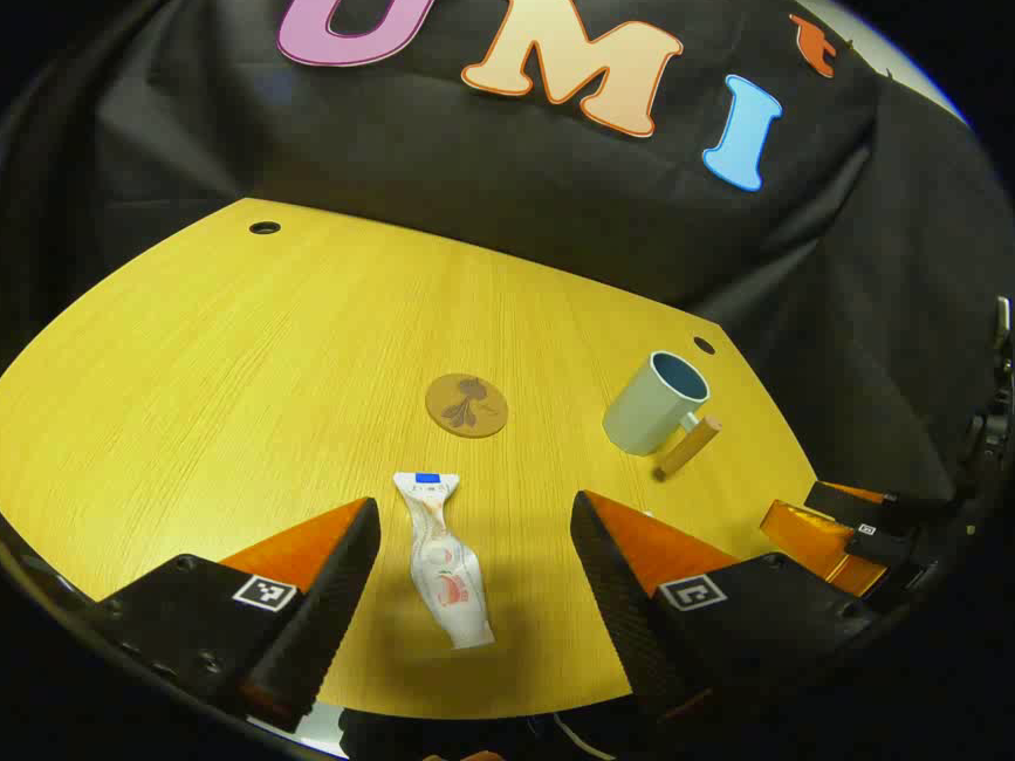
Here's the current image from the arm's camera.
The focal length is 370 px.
What's the grasp width for the round coaster?
Answer:
77 millimetres.
Measure the white toothpaste tube at (445, 563) to the cup at (669, 390), straight line.
Answer:
234 millimetres.
depth of the cup
Answer:
291 millimetres.
For this image, determine the depth of the white toothpaste tube.
Answer:
198 millimetres.
